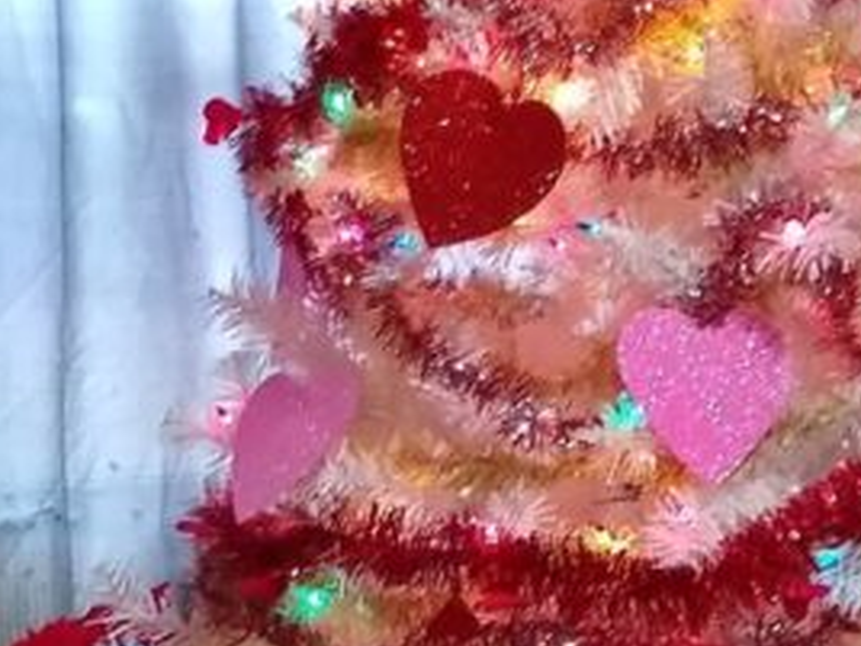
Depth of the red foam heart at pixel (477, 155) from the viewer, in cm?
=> 185.2cm
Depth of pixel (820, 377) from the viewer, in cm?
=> 190.6cm
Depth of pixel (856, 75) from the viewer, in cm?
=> 191.7cm
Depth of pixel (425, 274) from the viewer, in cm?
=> 190.3cm
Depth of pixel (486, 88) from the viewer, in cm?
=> 186.7cm
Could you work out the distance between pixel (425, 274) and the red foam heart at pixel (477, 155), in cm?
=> 9.2cm
